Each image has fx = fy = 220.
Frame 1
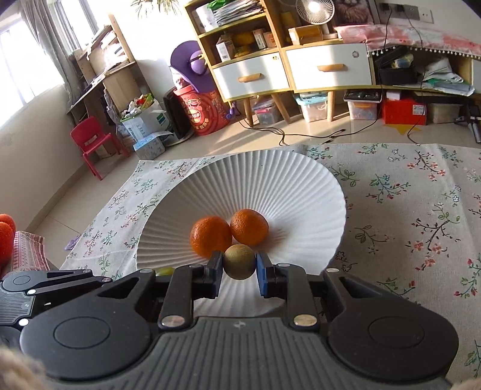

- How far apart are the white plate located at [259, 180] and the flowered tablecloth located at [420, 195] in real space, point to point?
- 19.2 centimeters
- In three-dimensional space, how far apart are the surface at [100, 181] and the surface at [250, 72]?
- 138.6 centimeters
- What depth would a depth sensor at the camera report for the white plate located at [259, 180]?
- 26.2 centimeters
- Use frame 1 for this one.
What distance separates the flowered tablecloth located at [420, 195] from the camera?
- 18.2 centimeters
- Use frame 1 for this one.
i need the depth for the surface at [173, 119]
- 129.0 centimeters
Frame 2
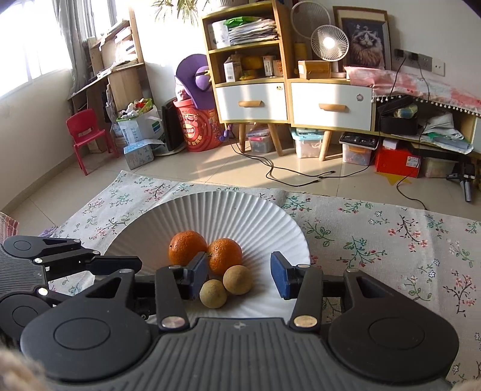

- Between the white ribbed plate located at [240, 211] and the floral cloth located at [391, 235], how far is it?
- 18.3 centimeters
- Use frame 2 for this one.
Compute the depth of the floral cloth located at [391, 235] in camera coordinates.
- 21.7 centimeters
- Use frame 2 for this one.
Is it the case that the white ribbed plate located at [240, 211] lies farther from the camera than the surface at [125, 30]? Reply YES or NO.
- NO
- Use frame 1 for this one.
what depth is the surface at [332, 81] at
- 81.9 centimeters
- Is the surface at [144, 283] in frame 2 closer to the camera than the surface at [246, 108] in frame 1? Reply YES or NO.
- YES
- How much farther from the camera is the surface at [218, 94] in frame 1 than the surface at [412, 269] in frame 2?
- 109.8 centimeters
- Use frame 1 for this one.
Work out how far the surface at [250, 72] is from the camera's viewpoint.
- 94.2 centimeters
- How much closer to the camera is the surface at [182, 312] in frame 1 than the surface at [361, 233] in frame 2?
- 16.9 centimeters
